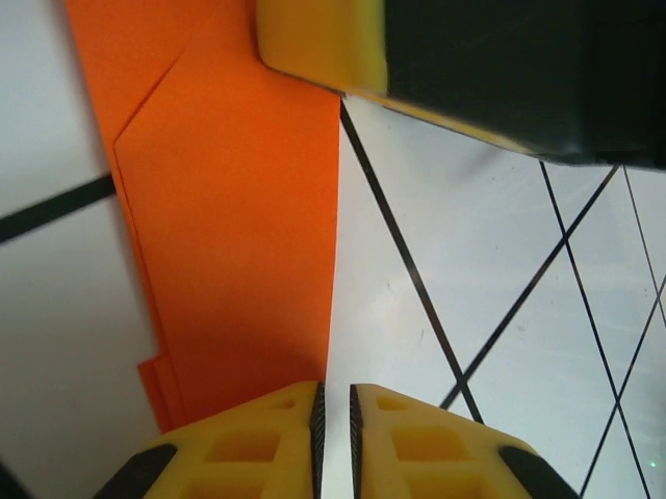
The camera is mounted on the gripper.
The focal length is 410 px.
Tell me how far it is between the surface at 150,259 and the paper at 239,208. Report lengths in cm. 2.1
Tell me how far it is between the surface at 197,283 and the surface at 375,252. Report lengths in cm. 5.2
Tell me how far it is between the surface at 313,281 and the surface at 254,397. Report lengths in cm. 2.9
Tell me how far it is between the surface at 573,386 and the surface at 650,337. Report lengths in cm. 11.6
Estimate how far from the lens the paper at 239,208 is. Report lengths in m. 0.089
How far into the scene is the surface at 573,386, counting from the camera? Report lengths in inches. 7.4
